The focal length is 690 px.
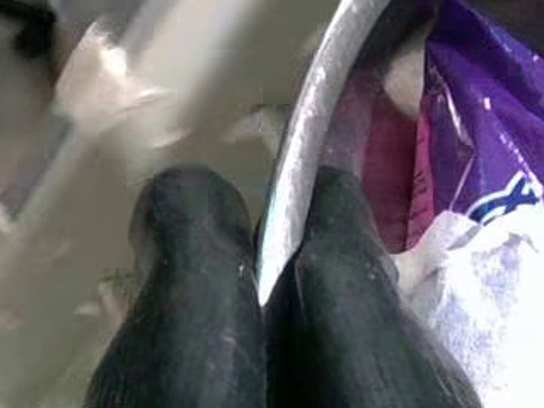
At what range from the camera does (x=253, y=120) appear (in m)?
0.334

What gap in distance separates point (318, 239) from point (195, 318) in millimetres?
25

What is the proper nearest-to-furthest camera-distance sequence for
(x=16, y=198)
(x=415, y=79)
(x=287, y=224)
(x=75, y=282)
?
(x=287, y=224) → (x=415, y=79) → (x=16, y=198) → (x=75, y=282)

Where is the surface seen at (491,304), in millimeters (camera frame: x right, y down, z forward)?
(30, 14, 99)

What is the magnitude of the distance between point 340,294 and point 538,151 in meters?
0.060

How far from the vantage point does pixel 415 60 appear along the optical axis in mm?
131

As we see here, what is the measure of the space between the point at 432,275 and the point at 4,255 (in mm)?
306

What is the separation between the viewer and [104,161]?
1.024ft

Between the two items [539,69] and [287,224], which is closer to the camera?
[287,224]

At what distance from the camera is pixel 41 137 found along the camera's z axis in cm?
31.2

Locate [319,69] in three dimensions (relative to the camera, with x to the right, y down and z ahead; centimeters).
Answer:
(0.6, -1.8, 9.4)

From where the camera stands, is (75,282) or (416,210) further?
(75,282)

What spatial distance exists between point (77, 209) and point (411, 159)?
0.245m

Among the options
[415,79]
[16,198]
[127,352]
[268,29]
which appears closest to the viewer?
[127,352]

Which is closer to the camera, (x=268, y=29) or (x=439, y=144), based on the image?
(x=439, y=144)

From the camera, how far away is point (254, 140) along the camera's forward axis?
346mm

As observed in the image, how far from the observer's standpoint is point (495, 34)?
11.9cm

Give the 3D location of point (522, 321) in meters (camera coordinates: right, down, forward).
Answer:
(0.034, 0.016, 0.099)

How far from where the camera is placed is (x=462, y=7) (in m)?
0.121

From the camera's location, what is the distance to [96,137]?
0.292 metres

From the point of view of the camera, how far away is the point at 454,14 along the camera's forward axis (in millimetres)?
123

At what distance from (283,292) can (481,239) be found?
0.038 m

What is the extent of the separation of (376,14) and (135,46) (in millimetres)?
177
